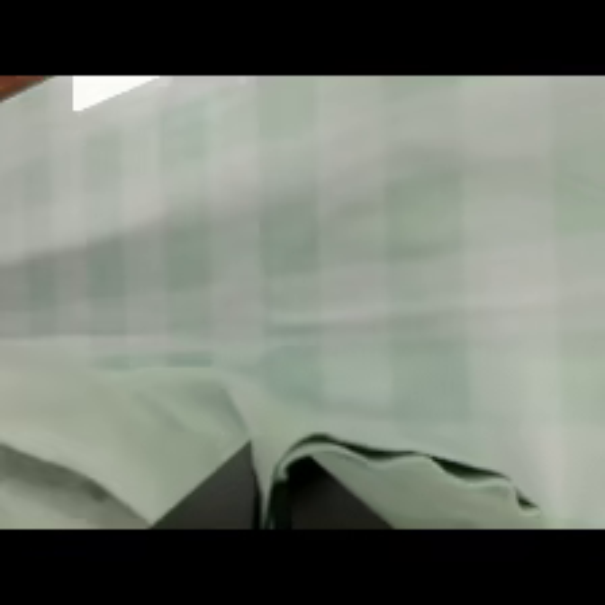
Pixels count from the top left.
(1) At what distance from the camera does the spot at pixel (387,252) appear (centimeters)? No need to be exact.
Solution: Depth: 31 centimeters.
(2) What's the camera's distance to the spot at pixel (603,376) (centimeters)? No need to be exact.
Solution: Depth: 26 centimeters.
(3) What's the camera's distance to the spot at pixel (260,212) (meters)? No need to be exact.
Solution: Approximately 0.36 meters.
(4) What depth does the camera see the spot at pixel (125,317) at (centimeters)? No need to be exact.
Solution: 43 centimeters or so.
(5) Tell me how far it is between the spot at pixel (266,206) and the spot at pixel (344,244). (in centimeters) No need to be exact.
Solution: Approximately 6 centimeters.
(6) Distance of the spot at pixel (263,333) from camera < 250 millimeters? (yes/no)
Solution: no
